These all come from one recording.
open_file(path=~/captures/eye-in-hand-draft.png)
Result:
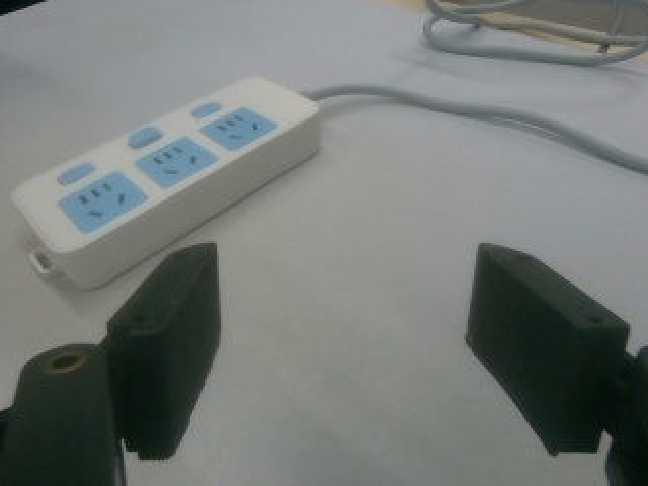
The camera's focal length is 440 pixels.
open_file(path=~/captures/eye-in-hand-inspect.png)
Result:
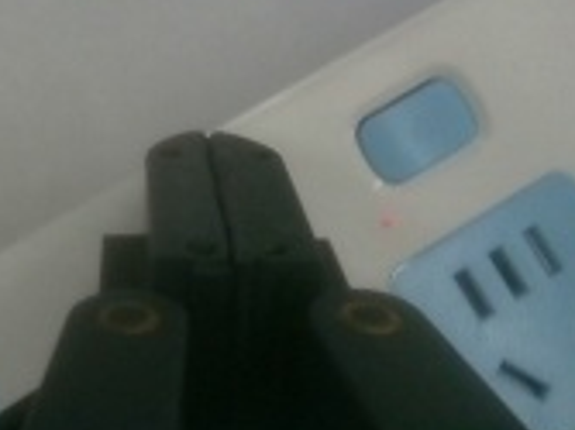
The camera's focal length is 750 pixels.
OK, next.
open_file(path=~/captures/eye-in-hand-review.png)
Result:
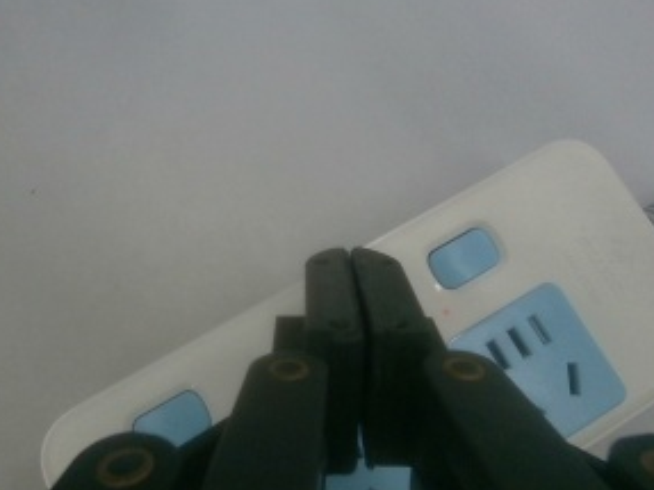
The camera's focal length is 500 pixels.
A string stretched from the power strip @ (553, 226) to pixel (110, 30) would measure 158 millimetres.
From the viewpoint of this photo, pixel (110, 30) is 172 millimetres away.
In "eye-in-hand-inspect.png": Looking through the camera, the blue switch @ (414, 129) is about 119 millimetres away.
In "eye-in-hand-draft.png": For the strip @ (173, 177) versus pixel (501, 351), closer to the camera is pixel (501, 351).
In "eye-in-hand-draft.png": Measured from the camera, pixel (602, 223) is 231 millimetres away.
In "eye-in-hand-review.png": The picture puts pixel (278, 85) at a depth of 171 millimetres.
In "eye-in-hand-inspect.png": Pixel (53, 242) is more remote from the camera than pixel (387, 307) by 31 millimetres.
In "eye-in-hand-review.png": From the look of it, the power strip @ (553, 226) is 133 millimetres from the camera.
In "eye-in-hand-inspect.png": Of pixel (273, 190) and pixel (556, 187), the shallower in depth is pixel (273, 190).
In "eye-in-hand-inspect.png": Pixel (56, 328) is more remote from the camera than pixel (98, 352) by 42 millimetres.
